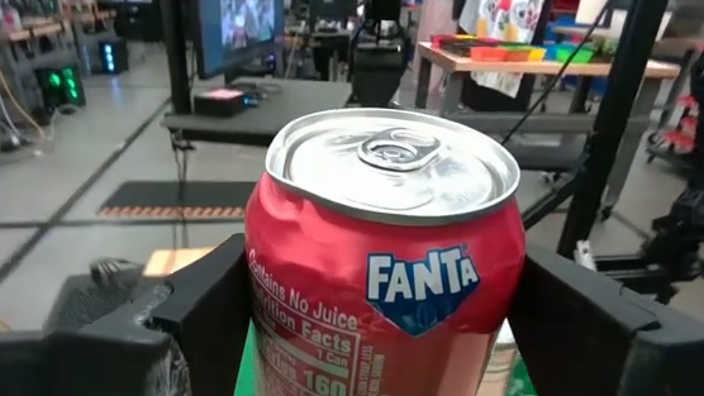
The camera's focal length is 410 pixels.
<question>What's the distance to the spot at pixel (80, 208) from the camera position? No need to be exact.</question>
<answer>roughly 254 cm</answer>
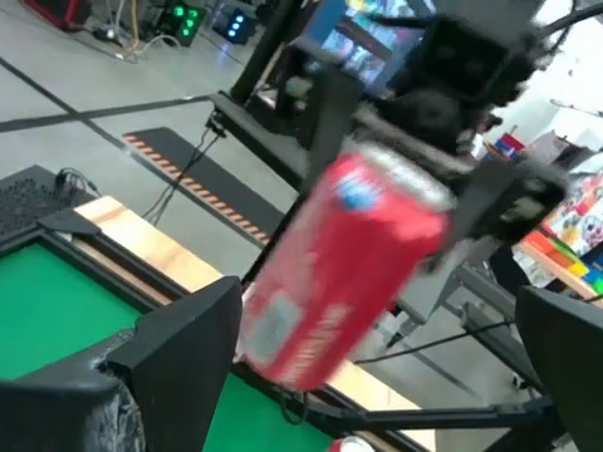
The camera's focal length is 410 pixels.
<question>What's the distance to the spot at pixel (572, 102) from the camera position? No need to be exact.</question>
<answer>roughly 411 cm</answer>
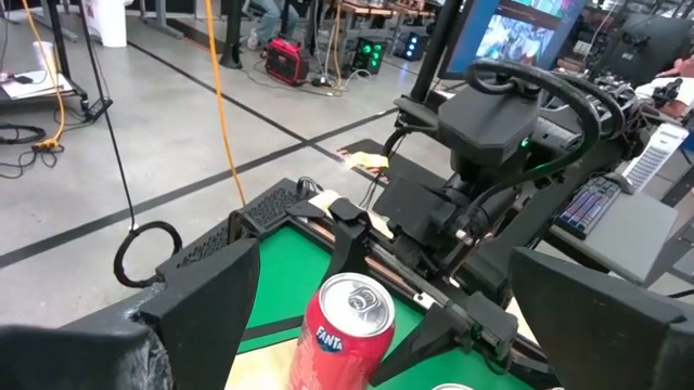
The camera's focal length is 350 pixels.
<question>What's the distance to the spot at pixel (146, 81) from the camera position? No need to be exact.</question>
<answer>roughly 305 cm</answer>
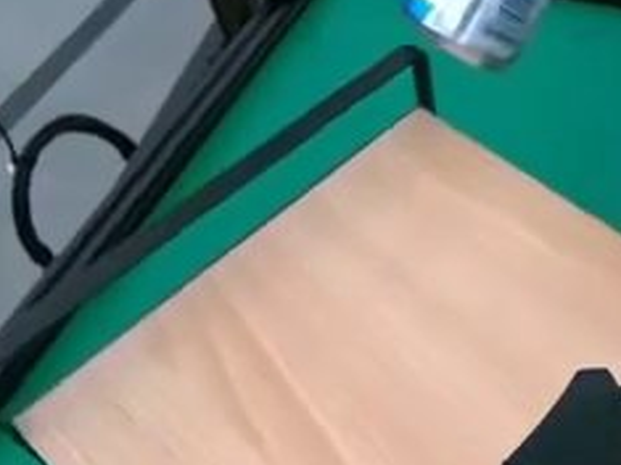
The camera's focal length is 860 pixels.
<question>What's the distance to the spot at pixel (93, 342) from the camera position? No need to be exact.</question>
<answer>roughly 52 cm</answer>
